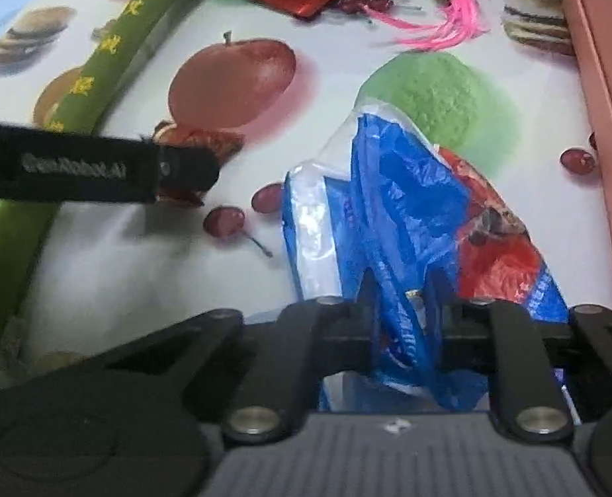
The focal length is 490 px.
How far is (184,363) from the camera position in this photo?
76 mm

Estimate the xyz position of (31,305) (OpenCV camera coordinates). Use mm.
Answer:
(-150, 36, 236)

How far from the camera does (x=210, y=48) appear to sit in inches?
12.37

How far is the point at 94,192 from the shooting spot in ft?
0.457

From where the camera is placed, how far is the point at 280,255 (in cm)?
22.3

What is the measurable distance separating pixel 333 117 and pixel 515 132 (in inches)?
3.90

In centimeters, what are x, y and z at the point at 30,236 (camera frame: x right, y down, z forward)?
(-15.3, 0.0, 24.1)

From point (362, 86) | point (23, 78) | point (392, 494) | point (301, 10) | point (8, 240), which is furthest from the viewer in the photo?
point (23, 78)

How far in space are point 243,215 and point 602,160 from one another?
7.06 inches

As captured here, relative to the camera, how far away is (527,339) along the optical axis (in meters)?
0.078

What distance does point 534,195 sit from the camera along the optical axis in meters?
0.213

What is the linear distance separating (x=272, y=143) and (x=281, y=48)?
0.274ft

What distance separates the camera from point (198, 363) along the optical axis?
77 millimetres

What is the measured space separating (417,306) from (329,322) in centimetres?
4.4

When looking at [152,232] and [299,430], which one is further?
[152,232]

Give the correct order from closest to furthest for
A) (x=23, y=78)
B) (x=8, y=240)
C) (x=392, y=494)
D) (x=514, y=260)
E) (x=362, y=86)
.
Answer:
(x=392, y=494)
(x=514, y=260)
(x=8, y=240)
(x=362, y=86)
(x=23, y=78)

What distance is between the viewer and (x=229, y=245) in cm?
23.1

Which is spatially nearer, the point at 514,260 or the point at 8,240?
the point at 514,260

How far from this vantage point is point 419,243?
149mm

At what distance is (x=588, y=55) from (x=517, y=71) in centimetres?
4.6

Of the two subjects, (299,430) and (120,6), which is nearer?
(299,430)

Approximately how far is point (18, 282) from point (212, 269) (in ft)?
0.378

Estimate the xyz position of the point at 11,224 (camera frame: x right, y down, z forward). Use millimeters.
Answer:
(-162, -5, 234)
